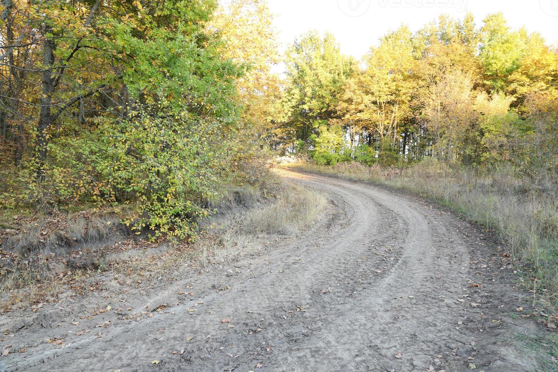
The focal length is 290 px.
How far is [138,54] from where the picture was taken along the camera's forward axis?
7551 millimetres

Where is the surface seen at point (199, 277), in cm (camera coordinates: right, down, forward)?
(-174, 199, 641)

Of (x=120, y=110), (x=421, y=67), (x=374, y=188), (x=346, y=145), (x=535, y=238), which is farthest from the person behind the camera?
(x=346, y=145)

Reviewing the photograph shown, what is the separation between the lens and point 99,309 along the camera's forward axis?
5031 mm

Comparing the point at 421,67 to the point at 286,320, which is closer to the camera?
the point at 286,320

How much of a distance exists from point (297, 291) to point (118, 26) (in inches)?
289

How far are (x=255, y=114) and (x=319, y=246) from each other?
8547 millimetres

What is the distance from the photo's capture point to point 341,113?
29.2 metres

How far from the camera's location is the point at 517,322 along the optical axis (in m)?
4.32

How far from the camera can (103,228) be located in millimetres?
7320

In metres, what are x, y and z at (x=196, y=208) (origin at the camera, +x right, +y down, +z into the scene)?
(-2.20, 0.61, 7.79)

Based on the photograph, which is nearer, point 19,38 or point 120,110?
point 19,38

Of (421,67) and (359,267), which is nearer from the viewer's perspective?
(359,267)

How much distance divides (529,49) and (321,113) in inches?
701

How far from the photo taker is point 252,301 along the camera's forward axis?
208 inches

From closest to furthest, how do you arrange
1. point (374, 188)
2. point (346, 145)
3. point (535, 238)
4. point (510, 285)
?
point (510, 285) < point (535, 238) < point (374, 188) < point (346, 145)

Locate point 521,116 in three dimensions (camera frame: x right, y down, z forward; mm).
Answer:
(16494, -4707, 19938)

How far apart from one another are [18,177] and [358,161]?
23.7 m

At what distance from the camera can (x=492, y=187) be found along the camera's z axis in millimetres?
13180

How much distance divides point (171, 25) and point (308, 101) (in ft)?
76.3

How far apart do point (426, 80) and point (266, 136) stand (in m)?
16.5

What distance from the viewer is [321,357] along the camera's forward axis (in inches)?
149

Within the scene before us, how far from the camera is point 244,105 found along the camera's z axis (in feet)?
32.5
